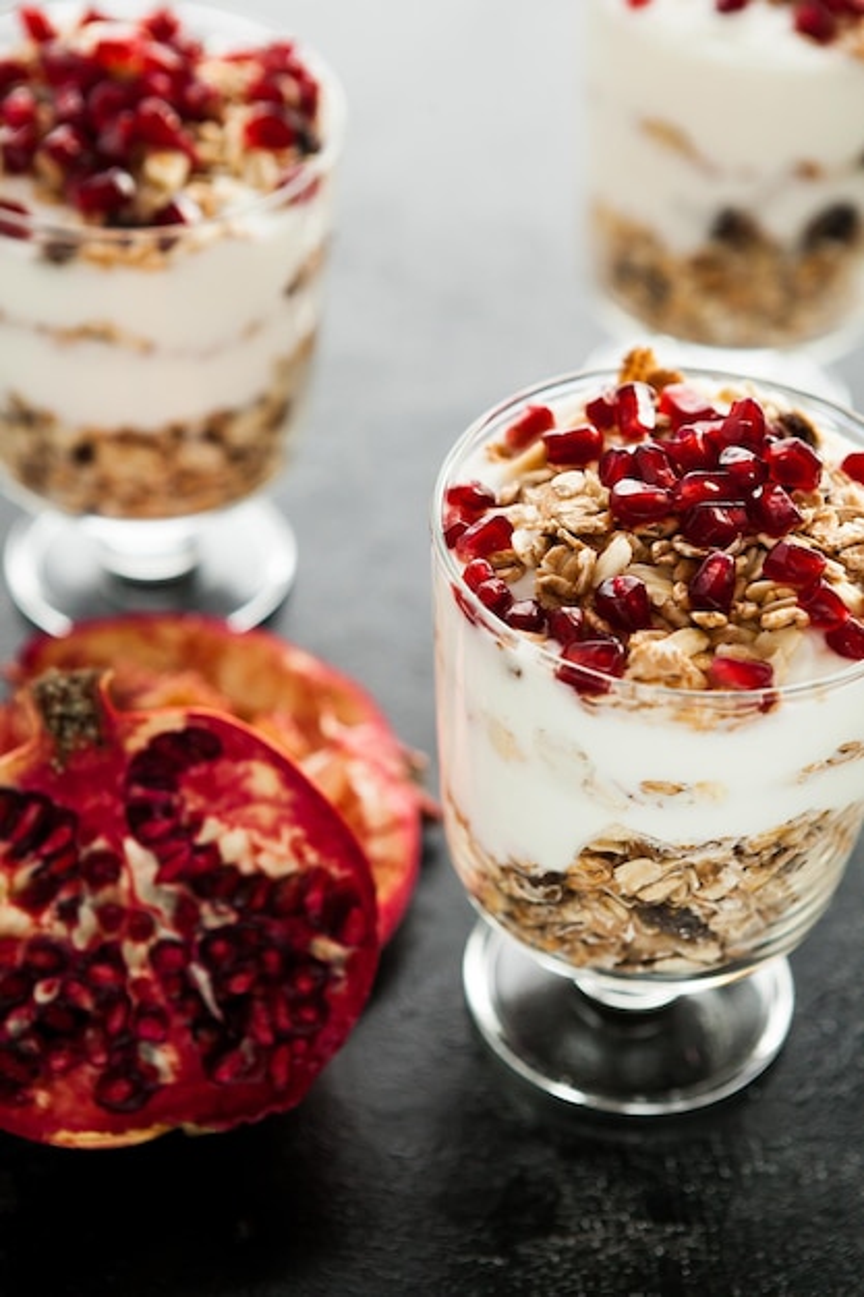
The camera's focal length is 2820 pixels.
How far away does the glass base at pixel x=624, y=1041 sit from the point where this was shot?
[A] 873 mm
[B] 552 mm
[C] 1380 mm
[D] 2182 mm
[B] 552 mm
depth of the halved pomegranate at pixel x=274, y=711
[A] 1243 mm
[B] 583 mm
[B] 583 mm
I want to know how far the surface at x=386, y=1005 is from the camera.
[A] 783 mm
[B] 551 mm
[C] 1111 mm
[B] 551 mm
More than 300 mm between the camera and the surface at x=50, y=193?
[A] Yes
[B] No
[A] Yes
what is distance of the surface at x=9, y=119 to the camera
[A] 580 mm
[B] 375 mm
[A] 580 mm
